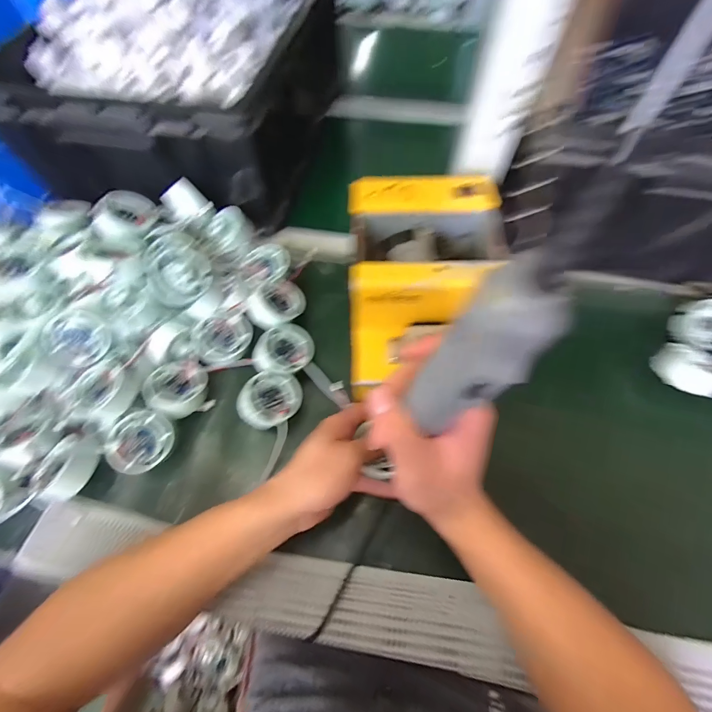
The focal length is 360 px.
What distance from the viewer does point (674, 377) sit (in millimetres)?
369

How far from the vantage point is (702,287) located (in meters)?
0.43

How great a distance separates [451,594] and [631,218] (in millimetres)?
381

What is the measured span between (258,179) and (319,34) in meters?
0.38

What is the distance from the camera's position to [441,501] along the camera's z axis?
8.91 inches

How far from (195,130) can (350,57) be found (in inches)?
19.51

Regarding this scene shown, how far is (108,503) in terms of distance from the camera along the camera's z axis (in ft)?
1.13

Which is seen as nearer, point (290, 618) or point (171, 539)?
point (171, 539)

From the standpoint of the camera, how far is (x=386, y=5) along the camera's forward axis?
880 mm

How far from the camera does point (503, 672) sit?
28.0 cm

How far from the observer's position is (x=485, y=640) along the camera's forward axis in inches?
11.49

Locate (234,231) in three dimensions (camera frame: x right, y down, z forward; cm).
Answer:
(-15.1, -15.3, 43.9)

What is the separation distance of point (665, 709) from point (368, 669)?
29.6cm

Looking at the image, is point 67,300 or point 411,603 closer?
point 411,603

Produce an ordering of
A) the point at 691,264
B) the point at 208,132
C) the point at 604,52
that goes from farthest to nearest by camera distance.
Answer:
the point at 691,264 → the point at 208,132 → the point at 604,52

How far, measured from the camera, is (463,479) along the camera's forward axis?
226mm

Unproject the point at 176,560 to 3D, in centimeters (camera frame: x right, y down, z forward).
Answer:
(-13.2, 15.1, 25.9)

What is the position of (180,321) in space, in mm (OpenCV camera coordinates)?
(-200, -39, 405)

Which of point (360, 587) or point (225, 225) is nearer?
point (360, 587)

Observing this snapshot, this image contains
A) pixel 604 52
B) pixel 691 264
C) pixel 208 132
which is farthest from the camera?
pixel 691 264

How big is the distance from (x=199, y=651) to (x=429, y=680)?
0.55 meters

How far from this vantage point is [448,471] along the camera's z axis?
221mm

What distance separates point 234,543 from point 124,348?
0.823ft
